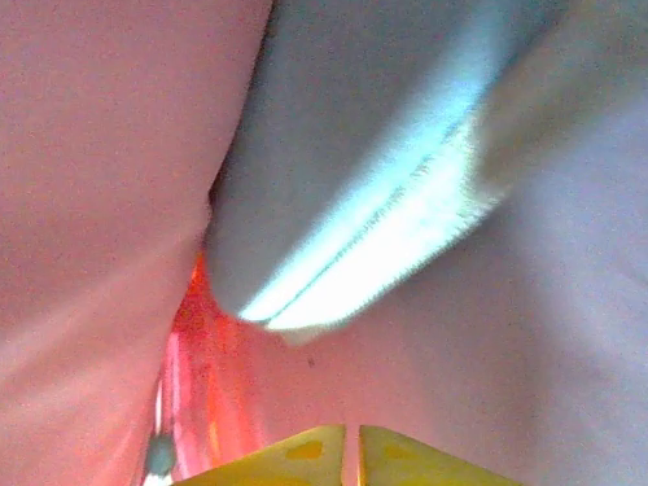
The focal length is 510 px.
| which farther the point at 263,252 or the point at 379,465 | the point at 263,252 |
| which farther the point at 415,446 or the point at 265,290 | the point at 265,290 |
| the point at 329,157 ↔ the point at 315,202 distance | 1 cm |
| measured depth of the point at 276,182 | 11 cm |
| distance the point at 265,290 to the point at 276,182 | 3 cm |
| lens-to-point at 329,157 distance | 9 cm |
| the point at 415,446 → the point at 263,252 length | 6 cm |
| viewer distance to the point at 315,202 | 10 cm |
